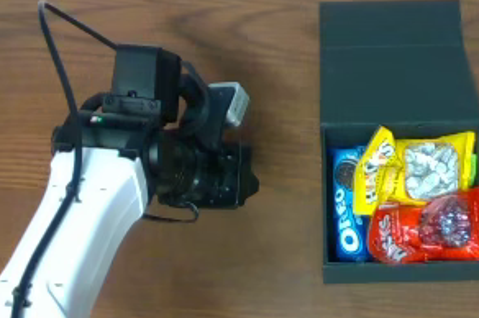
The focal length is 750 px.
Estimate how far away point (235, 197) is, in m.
0.736
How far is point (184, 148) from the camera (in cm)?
70.6
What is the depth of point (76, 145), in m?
0.572
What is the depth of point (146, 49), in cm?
64.8
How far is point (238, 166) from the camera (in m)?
0.737
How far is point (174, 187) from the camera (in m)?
0.704
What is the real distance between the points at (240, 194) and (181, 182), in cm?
6.3
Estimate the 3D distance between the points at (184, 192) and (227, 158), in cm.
5.7
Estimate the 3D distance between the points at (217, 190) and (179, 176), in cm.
5.8
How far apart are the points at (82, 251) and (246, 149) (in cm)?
27.2
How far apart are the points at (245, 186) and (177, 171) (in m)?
0.148
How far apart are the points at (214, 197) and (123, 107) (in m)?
0.138
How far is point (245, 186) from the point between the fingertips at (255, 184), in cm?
1.6
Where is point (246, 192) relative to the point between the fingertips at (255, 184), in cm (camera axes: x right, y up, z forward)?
-0.5, -1.1, -2.8
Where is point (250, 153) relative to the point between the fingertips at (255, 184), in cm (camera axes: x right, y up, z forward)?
0.7, 2.5, -9.0
